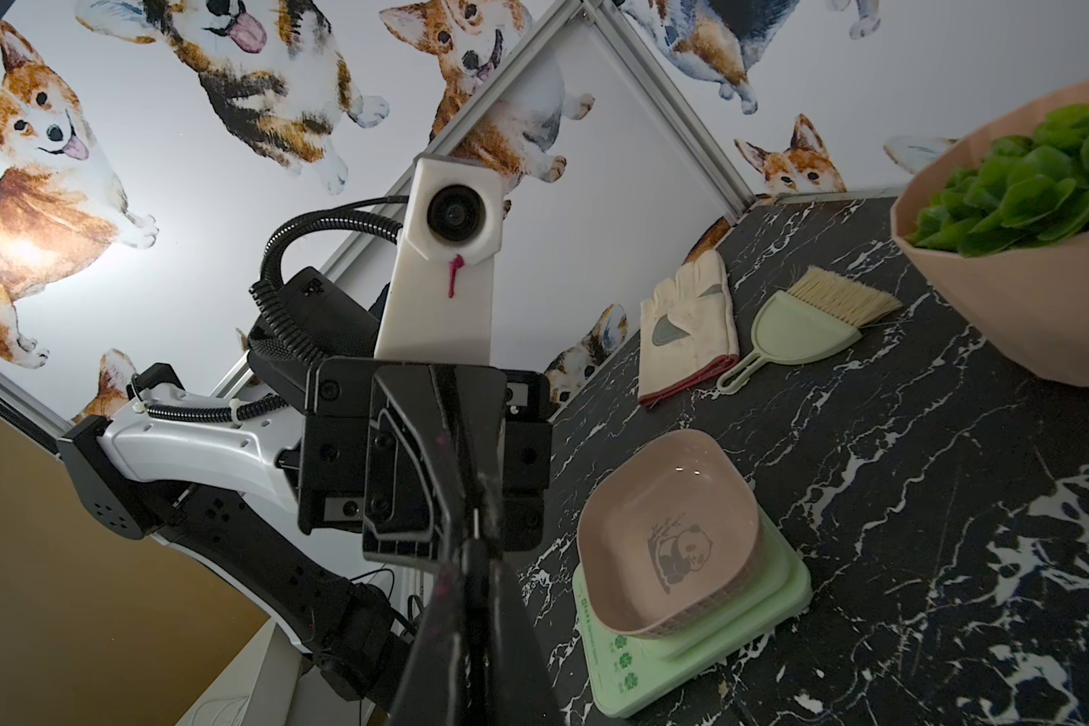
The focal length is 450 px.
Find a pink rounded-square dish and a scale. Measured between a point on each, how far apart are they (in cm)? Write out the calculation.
Pink rounded-square dish: at (667, 538), depth ≈ 37.5 cm
Scale: at (635, 668), depth ≈ 33.9 cm
Gap in the image plane ≈ 8.4 cm
Depth gap = 37.5 - 33.9 = 3.6 cm
Straight-line distance = sqrt(gap in the image plane^2 + depth gap^2) = sqrt(8.4^2 + 3.6^2) = 9.1 cm
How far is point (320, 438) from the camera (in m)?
0.162
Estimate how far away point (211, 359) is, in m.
0.740
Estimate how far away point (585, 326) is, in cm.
80.0
